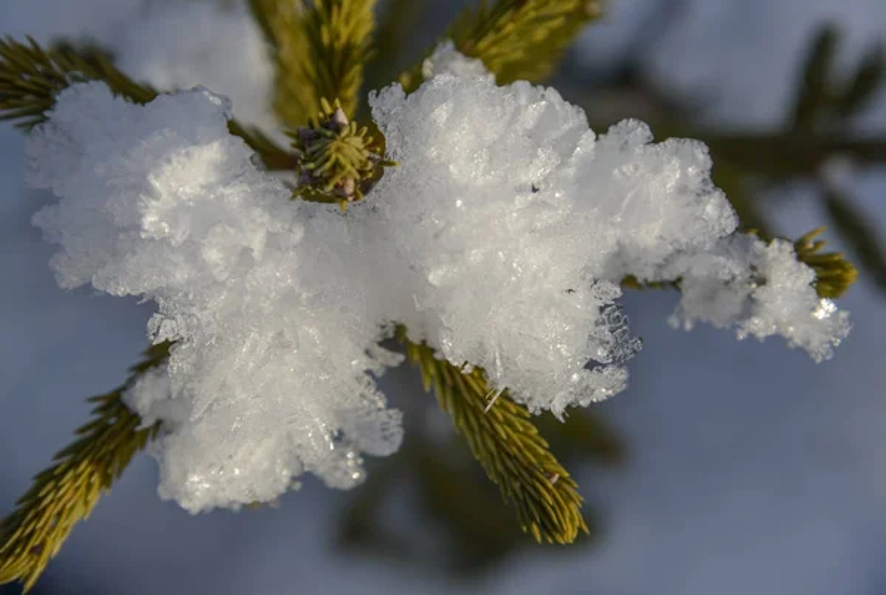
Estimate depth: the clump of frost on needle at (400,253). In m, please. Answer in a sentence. Its depth is about 0.183m.
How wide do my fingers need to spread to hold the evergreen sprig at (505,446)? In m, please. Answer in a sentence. I'd estimate 0.015m.
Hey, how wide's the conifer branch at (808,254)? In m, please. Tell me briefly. Around 0.014m across.
